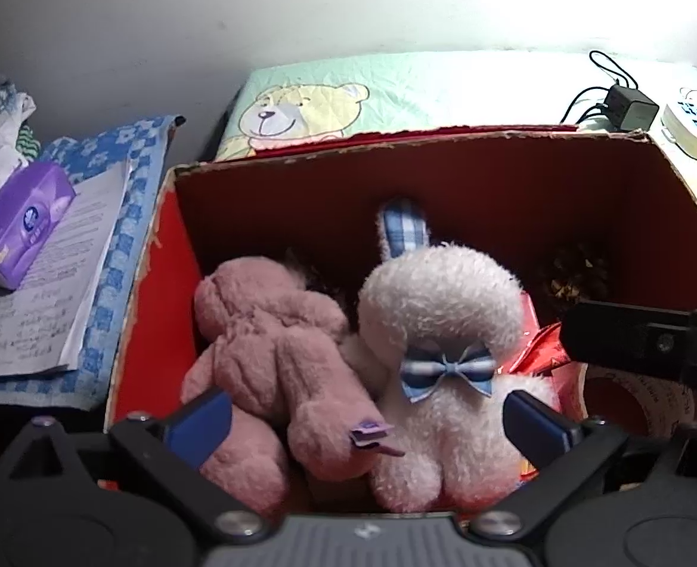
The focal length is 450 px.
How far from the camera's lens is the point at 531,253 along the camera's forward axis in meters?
0.290

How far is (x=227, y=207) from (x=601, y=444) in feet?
0.731

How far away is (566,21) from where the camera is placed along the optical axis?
1.657 ft

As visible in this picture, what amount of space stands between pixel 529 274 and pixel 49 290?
44.3 cm

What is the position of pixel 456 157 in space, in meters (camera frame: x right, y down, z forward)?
(0.059, -0.069, 0.231)

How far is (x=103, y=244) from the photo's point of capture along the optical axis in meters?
0.403

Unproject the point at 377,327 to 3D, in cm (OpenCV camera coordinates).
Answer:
(1.2, 1.8, 18.4)

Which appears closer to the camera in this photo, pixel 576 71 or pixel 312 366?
pixel 312 366

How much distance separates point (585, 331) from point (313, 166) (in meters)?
0.165

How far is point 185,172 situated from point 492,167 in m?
0.172

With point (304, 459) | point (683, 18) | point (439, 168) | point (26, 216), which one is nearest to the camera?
point (304, 459)

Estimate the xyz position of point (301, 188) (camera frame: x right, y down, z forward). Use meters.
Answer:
(-0.026, -0.052, 0.241)

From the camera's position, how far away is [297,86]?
52.2cm

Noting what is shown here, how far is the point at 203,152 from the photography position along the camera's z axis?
688 millimetres

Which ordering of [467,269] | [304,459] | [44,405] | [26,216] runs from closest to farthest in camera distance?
[304,459] → [467,269] → [44,405] → [26,216]

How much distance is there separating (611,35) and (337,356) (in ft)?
2.164

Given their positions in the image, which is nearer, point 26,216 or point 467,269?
point 467,269

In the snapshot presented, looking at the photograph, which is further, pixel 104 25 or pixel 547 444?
pixel 104 25

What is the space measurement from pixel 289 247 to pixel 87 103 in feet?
1.865

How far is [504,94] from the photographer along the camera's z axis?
47.6cm

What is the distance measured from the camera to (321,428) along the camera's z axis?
158mm

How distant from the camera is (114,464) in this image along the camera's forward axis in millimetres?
85

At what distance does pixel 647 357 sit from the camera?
0.292 feet
